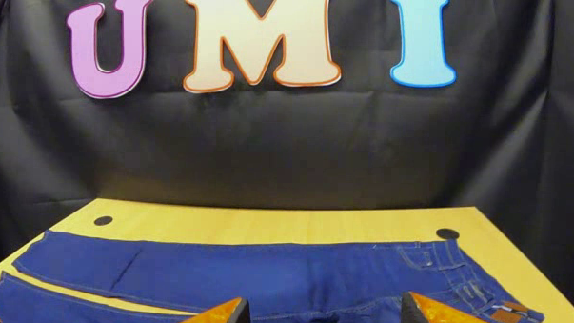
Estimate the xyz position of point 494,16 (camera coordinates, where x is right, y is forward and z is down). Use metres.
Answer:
(0.539, 0.587, -0.452)

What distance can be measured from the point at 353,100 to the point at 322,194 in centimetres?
26.7

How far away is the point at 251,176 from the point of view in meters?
0.72

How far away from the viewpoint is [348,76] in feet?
2.13

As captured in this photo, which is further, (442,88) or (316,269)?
(442,88)

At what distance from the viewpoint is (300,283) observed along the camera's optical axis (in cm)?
45.9

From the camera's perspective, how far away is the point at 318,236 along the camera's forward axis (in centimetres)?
60.9

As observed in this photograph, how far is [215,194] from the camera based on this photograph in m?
0.74

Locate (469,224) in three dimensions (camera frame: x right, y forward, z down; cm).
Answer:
(42.5, 60.7, 16.8)

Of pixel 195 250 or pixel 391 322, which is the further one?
pixel 195 250

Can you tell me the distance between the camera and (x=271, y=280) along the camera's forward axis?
471mm

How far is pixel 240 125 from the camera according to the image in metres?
0.68

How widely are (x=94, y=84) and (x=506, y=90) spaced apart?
1.07m

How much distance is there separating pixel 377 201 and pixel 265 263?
14.34 inches

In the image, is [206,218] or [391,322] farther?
[206,218]

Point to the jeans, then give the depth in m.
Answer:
(285, 312), 0.392 m

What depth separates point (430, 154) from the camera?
2.311 ft

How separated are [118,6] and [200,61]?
0.933 feet
